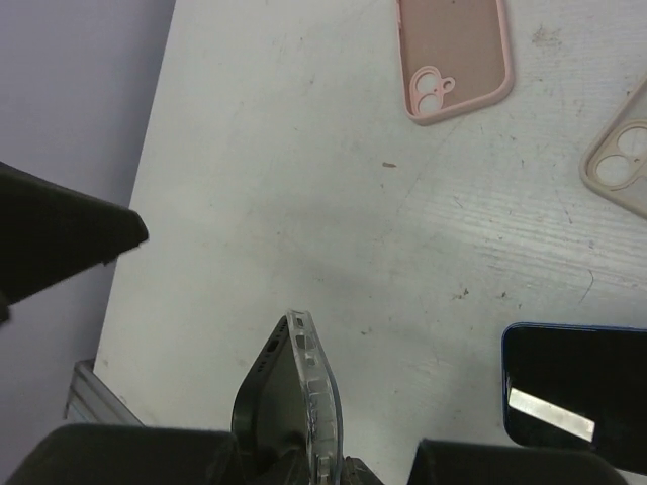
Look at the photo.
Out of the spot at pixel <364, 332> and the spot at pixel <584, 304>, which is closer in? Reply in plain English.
The spot at pixel <584, 304> is in front.
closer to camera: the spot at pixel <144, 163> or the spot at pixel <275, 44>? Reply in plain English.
The spot at pixel <275, 44> is closer.
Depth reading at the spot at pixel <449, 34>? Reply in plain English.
The camera is 9.2 in from the spot at pixel <449, 34>.
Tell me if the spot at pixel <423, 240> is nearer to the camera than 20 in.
yes
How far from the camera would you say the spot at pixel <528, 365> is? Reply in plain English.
It's 9.3 in away.
